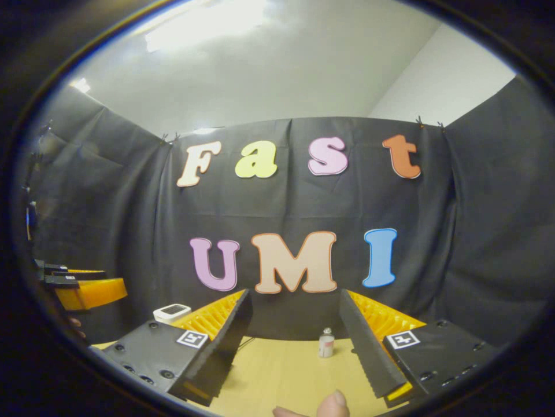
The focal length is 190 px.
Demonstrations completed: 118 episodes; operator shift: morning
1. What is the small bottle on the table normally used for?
Holding liquid
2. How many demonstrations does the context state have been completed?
118 episodes
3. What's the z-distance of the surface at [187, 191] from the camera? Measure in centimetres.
89.5
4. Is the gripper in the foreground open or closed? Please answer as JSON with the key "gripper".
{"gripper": "open"}
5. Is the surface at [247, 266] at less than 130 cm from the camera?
yep
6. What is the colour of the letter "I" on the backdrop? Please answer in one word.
Blue
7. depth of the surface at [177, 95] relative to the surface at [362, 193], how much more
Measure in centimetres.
65.1
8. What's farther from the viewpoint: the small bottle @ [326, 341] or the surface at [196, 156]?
surface at [196, 156]
